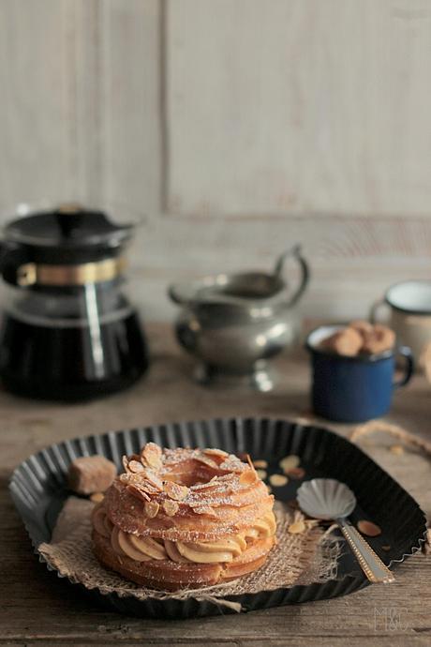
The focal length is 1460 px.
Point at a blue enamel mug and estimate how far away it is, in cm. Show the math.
Location: (353, 380)
Edges: (312, 373), (406, 383)
Size in pixels = √((406 − 312)² + (383 − 373)²) = 95 px
Physical size ≈ 6.5 cm
Depth = focal length × physical size ÷ size in pixels = 1460 × 6.5 ÷ 95 = 99.9 cm
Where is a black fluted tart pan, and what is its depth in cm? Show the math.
Location: (234, 438)
Edges: (9, 486), (420, 508)
Size in pixels = √((420 − 9)² + (508 − 486)²) = 412 px
Physical size ≈ 25.6 cm
Depth = focal length × physical size ÷ size in pixels = 1460 × 25.6 ÷ 412 = 90.7 cm
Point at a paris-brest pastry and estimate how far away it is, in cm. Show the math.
Location: (185, 519)
Edges: (93, 525), (273, 512)
Size in pixels = √((273 − 93)² + (525 − 512)²) = 180 px
Physical size ≈ 9.9 cm
Depth = focal length × physical size ÷ size in pixels = 1460 × 9.9 ÷ 180 = 80.3 cm
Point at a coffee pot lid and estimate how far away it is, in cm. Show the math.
Location: (67, 229)
Edges: (4, 229), (131, 231)
Size in pixels = √((131 − 4)² + (231 − 229)²) = 127 px
Physical size ≈ 8.9 cm
Depth = focal length × physical size ÷ size in pixels = 1460 × 8.9 ÷ 127 = 102.3 cm
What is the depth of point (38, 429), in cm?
100.4
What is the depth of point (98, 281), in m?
1.045
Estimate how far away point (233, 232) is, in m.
1.228
